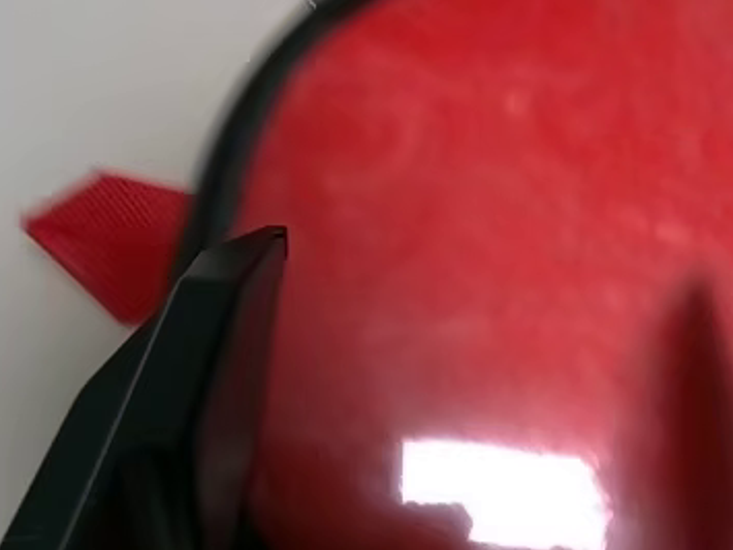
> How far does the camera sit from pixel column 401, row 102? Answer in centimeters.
14cm.
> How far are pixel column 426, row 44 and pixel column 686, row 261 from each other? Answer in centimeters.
6cm.
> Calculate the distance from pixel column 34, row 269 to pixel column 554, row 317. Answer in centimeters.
10cm.
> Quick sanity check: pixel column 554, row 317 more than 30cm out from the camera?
No.
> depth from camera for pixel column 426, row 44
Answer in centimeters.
14cm.
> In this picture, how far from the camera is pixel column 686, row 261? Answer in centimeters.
13cm.
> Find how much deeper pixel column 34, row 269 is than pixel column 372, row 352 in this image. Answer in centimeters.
4cm.
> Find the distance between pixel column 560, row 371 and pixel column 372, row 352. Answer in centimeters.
3cm.
